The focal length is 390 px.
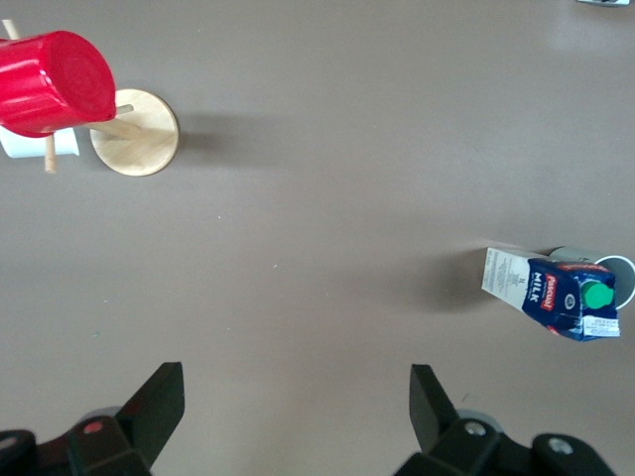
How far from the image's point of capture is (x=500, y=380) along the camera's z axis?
2.170 feet

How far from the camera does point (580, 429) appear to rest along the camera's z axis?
0.69 m

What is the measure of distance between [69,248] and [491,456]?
65.4 centimetres

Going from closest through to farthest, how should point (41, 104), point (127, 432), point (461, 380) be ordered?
point (127, 432) < point (41, 104) < point (461, 380)

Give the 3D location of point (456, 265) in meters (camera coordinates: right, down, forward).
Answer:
(0.222, 0.037, 0.625)

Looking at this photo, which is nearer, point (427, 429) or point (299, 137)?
point (427, 429)

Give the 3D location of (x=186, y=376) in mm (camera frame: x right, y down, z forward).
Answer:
(-221, 221, 629)

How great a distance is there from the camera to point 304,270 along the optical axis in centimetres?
61.2

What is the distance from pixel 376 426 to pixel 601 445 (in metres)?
0.42

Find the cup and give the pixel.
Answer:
[595, 258]

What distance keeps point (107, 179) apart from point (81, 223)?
0.260ft

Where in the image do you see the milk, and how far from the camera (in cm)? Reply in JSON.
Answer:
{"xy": [551, 292], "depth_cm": 47.5}

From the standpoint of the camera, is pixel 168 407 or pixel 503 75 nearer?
pixel 168 407

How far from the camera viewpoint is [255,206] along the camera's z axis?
592 mm

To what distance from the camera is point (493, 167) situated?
1.977 ft

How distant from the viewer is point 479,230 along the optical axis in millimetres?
618

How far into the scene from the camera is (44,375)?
0.62 m

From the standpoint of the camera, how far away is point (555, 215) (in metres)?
0.62

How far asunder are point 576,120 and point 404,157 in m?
0.28
